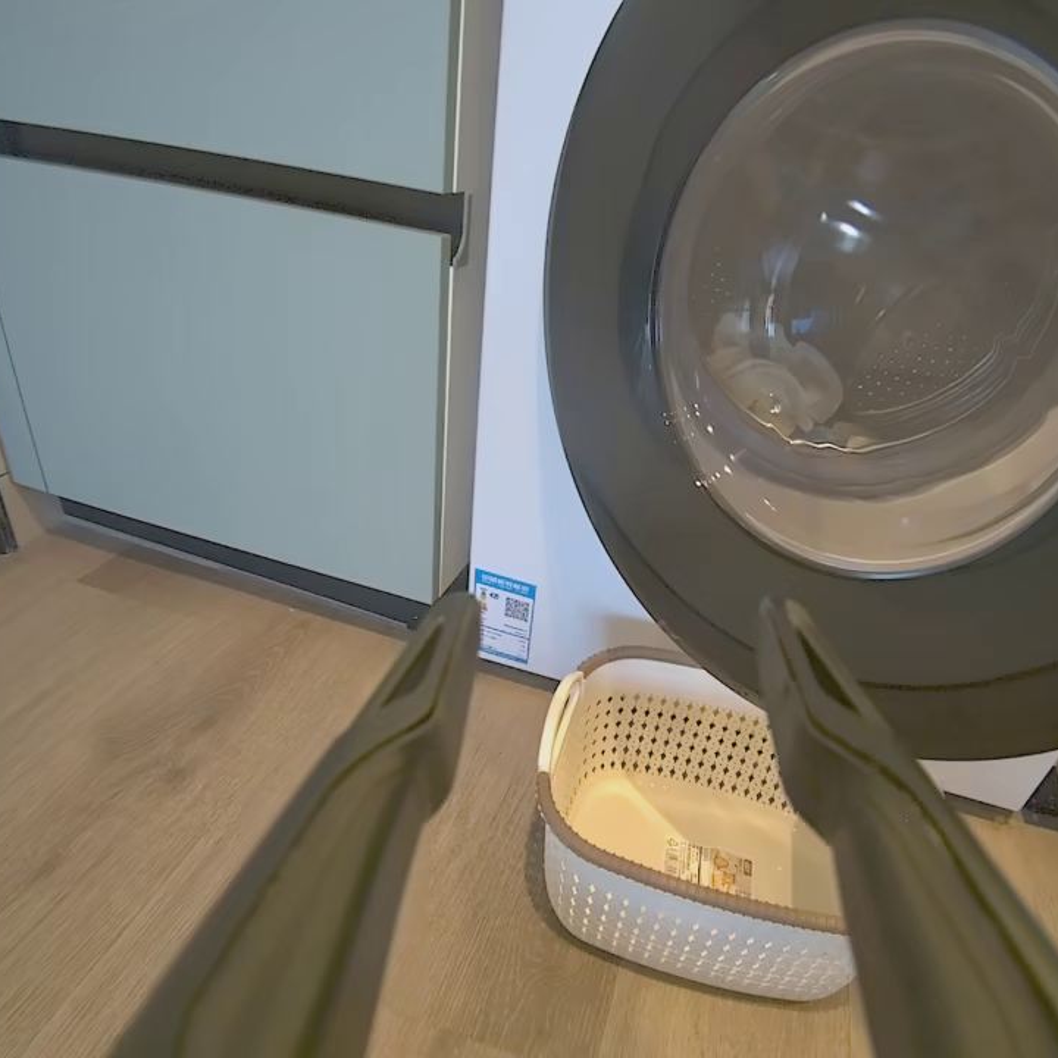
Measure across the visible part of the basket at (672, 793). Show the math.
True size: about 26.9 cm
Edges: (643, 650), (711, 985)
Size in pixels = sqrt((711 - 643)^2 + (985 - 650)^2) = 342 px
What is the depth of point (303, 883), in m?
0.064
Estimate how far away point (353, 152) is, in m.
0.580
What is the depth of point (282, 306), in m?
0.662
